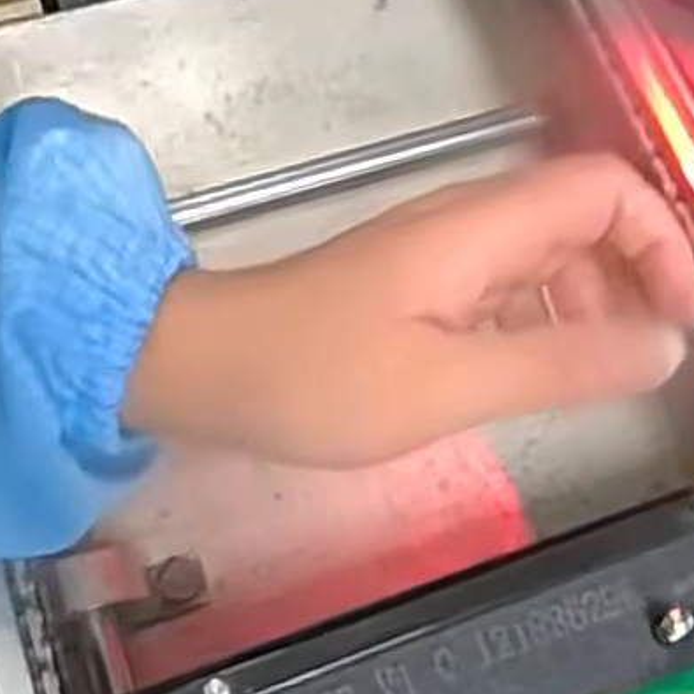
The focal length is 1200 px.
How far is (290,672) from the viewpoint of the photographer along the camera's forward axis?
1.058 ft

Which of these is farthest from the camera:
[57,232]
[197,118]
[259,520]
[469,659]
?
[197,118]

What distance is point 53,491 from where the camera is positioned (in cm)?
31.5

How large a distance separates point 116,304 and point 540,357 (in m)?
0.103

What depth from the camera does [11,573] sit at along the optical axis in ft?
1.121

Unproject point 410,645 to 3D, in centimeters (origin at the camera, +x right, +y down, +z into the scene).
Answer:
(1.8, 8.4, 33.4)

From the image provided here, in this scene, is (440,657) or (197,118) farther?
(197,118)

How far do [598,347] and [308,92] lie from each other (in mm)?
293

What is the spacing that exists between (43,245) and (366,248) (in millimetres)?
77

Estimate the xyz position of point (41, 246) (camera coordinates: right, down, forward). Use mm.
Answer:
(-71, -23, 287)

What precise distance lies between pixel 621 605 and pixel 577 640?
17mm

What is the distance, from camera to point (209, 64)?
54.4cm

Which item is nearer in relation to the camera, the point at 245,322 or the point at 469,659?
the point at 245,322

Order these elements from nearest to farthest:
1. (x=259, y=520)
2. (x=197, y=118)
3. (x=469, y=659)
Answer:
(x=469, y=659)
(x=259, y=520)
(x=197, y=118)

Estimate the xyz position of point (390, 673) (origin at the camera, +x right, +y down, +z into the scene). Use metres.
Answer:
(0.012, 0.091, 0.331)

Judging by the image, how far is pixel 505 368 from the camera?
0.288m

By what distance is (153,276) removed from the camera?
0.302 meters

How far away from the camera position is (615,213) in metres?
0.305

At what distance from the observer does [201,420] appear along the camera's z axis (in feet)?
0.992

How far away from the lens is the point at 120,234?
303mm

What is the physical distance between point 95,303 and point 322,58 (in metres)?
0.289

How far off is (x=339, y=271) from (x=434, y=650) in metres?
0.113
